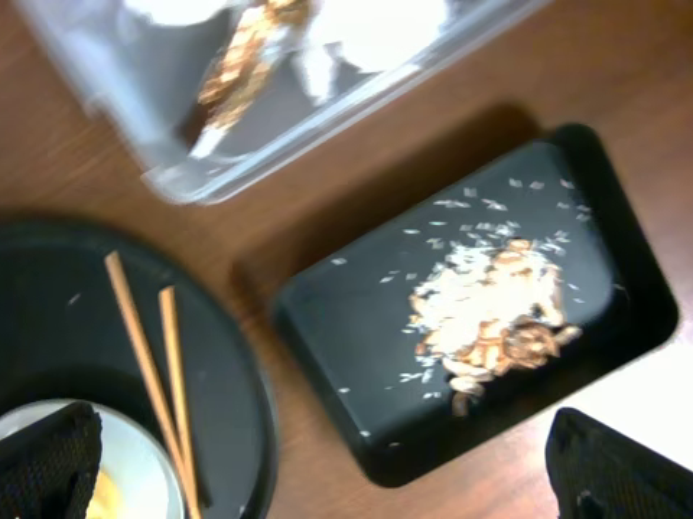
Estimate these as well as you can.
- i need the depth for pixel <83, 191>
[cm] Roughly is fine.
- about 36 cm
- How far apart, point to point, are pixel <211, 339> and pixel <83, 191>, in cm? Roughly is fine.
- about 16 cm
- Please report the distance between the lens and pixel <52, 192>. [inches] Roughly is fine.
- about 14 in
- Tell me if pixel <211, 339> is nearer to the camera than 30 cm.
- no
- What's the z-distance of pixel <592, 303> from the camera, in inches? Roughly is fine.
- about 16 in
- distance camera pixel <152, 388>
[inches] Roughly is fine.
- about 15 in
